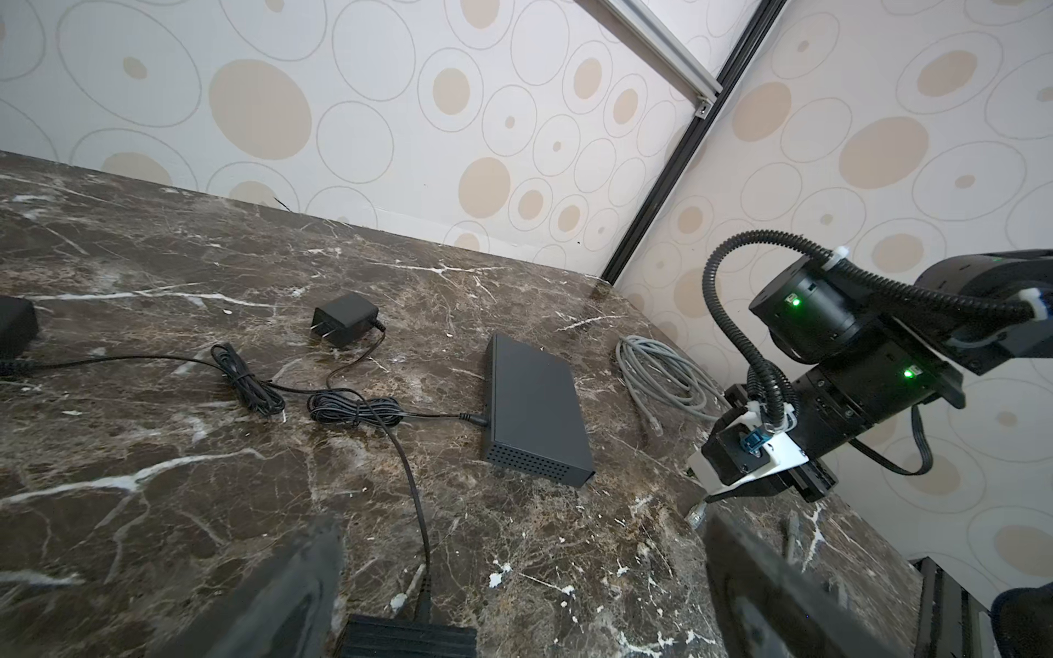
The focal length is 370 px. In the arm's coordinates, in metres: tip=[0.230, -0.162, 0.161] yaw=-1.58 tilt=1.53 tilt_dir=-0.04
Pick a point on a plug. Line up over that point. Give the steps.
Plug: at (345, 316)
Going straight down, the gripper lands: below the image
Offset right in the image ≈ -0.110 m
Offset up in the image ≈ 0.248 m
Image right, in the arm's axes = (cos(yaw), sin(yaw)) = (cos(-1.58), sin(-1.58)) = (-0.009, -1.000)
Image up, in the arm's axes = (-sin(yaw), cos(yaw)) = (1.000, -0.009)
Move = offset right × image right + offset up × image up = -0.110 × (-0.009, -1.000) + 0.248 × (1.000, -0.009) = (0.249, 0.108) m
New position = tip + move = (0.230, -0.162) + (0.249, 0.108) = (0.479, -0.054) m
Distance to move = √(0.249² + 0.108²) = 0.271 m
Already lined up (within 0.02 m)? 0.271 ≥ 0.02, so no
